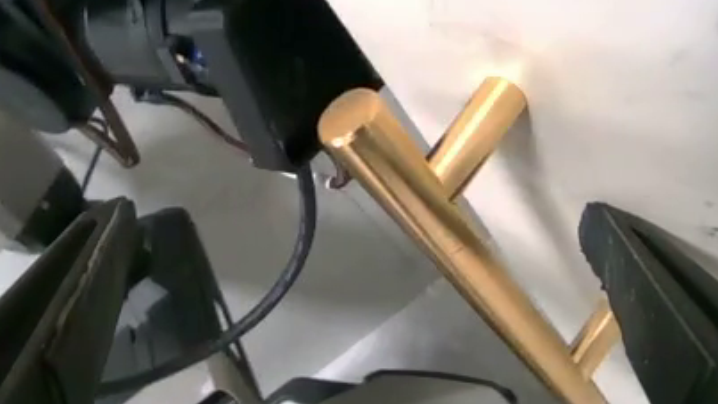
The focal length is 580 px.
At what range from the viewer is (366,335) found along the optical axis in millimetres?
1008

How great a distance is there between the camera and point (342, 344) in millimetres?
1002

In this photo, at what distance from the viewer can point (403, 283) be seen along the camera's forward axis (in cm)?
96.6

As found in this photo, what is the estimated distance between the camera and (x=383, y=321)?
100.3cm

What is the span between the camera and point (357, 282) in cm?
93.0

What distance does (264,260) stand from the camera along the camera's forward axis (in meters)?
0.838

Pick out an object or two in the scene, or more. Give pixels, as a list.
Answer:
- handle (455,260)

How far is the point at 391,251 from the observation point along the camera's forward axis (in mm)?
918
